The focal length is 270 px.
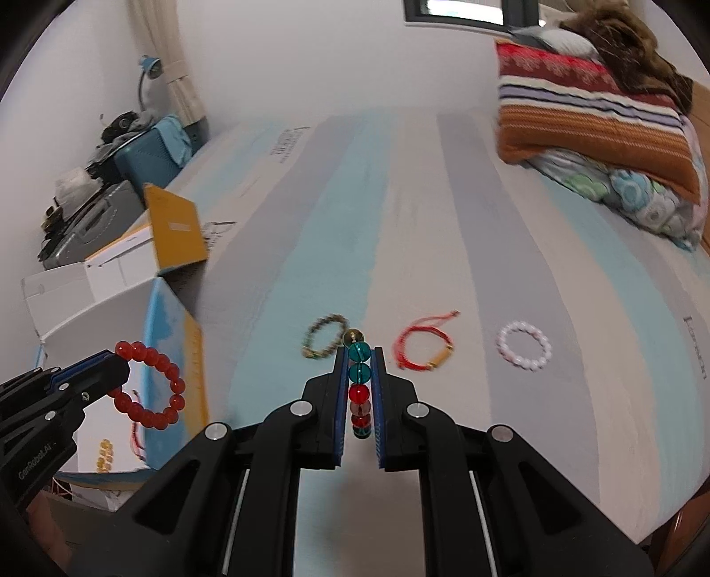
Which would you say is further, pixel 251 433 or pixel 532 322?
pixel 532 322

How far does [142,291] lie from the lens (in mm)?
270

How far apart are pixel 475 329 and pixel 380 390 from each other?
10.72 inches

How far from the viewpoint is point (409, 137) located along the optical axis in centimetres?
77.5

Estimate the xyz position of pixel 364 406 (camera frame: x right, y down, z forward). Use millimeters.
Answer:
(1, 50, 109)

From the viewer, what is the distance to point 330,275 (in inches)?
16.27

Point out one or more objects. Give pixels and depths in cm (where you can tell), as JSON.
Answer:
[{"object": "multicolour bead bracelet", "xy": [358, 377]}, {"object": "brown-green bead bracelet", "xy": [323, 342]}, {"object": "red cord bracelet", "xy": [424, 346]}, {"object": "blue case", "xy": [151, 151], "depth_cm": 75.0}, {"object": "white-pink bead bracelet", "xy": [525, 345]}]

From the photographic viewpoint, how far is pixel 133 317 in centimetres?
28.5

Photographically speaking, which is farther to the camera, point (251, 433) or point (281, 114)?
point (281, 114)

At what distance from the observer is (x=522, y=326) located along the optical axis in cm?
30.8

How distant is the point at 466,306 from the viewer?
13.70 inches

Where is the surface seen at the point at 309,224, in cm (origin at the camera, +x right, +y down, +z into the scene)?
(-10.4, -12.7, 51.7)

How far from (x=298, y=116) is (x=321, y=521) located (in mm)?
1264

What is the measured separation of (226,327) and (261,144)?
2.646 ft

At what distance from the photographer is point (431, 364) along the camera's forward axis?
292 millimetres

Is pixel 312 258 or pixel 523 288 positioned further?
pixel 312 258

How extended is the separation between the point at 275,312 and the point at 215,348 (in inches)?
4.03

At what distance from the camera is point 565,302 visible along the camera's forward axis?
0.332 metres
